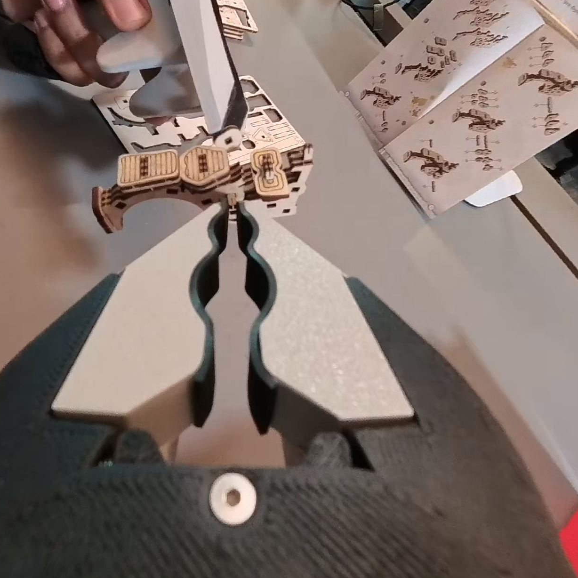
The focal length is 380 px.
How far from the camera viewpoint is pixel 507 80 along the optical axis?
1.133 feet

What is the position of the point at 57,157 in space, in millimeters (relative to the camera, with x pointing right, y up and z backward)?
(-146, 82, -209)

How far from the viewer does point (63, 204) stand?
0.199m

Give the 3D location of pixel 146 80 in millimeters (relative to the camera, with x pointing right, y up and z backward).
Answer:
(-87, 126, -202)

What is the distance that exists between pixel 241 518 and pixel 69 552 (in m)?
0.021

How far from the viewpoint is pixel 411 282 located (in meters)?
0.337

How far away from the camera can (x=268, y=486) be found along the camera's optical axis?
0.182 ft

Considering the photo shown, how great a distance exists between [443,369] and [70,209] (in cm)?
20.8

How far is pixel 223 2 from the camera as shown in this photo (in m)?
0.360

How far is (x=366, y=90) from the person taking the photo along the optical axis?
405mm

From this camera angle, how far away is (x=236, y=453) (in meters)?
0.203

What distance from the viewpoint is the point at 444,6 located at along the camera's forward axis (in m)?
0.352

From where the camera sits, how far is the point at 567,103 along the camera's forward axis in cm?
33.2

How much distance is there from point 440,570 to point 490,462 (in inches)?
0.83

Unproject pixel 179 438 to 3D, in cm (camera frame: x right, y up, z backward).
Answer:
(-5.6, -7.1, -18.9)
